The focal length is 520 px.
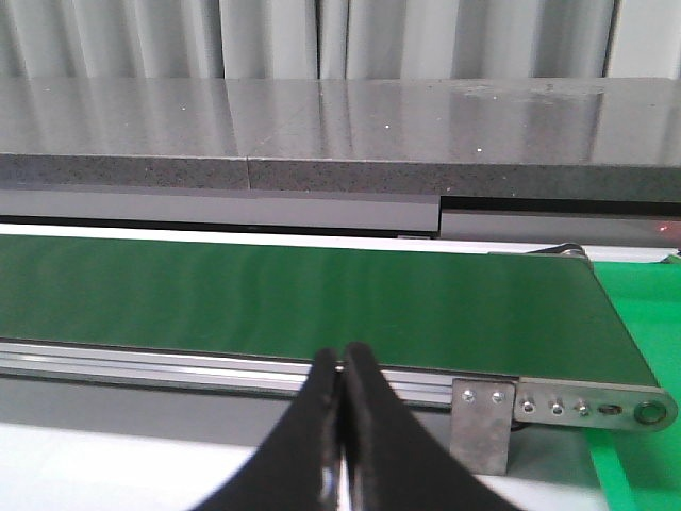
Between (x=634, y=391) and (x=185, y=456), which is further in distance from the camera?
(x=185, y=456)

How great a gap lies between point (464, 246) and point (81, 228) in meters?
0.478

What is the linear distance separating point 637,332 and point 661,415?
18.1 cm

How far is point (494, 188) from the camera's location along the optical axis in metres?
0.573

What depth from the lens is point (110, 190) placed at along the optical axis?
65.3 centimetres

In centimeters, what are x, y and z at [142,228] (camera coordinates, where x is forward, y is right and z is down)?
(67.4, -25.0, -1.9)

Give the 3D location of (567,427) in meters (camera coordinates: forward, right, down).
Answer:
(0.306, 0.133, 0.107)

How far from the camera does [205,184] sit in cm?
62.2

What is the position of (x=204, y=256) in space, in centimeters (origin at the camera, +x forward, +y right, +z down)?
(43.5, -11.0, 1.1)

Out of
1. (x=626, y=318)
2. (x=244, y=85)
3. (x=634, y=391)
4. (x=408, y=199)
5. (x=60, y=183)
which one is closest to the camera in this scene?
(x=634, y=391)

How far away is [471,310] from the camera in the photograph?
353 millimetres

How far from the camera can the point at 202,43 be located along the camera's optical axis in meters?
1.214

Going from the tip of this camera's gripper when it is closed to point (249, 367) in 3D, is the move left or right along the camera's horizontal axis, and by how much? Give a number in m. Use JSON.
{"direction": "left", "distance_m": 0.056}

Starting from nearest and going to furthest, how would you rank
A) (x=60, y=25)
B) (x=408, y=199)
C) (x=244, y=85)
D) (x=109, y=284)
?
(x=109, y=284) → (x=408, y=199) → (x=244, y=85) → (x=60, y=25)

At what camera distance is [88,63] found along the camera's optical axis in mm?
1258

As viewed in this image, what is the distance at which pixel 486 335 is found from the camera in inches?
12.91

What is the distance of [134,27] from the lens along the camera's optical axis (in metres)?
1.244

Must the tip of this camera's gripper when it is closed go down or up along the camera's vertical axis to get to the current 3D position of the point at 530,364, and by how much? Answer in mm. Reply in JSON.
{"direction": "down", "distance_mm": 37}

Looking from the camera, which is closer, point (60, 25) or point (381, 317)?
point (381, 317)

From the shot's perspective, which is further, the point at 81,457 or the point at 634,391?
the point at 81,457

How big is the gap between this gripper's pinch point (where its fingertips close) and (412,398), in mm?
204

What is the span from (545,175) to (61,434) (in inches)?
19.51

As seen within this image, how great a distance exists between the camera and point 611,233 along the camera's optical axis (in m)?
0.588

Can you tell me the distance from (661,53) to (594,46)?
126 millimetres

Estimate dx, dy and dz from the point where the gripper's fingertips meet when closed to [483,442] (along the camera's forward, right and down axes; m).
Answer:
(0.193, 0.083, 0.085)

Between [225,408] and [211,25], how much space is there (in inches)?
41.82

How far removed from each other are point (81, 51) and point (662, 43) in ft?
4.227
